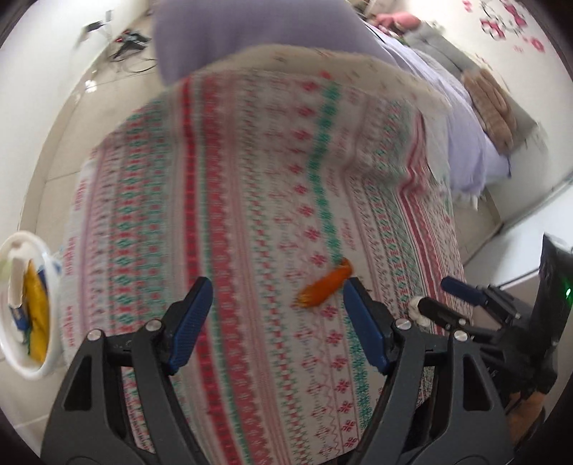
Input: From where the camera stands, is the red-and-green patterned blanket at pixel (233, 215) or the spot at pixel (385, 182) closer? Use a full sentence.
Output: Of the red-and-green patterned blanket at pixel (233, 215) and the spot at pixel (385, 182), the camera is closer to the red-and-green patterned blanket at pixel (233, 215).
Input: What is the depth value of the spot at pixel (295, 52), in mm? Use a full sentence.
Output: The spot at pixel (295, 52) is at a depth of 149 millimeters.
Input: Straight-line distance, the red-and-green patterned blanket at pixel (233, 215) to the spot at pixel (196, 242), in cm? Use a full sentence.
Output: The 3D distance between the red-and-green patterned blanket at pixel (233, 215) and the spot at pixel (196, 242) comes to 4.4 centimeters.
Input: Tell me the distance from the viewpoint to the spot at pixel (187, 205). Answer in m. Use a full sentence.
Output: The spot at pixel (187, 205) has a depth from the camera of 0.196 meters.
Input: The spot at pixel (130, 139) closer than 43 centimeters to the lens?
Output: Yes.
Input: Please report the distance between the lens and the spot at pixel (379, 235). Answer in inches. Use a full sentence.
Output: The spot at pixel (379, 235) is at a depth of 10.0 inches.
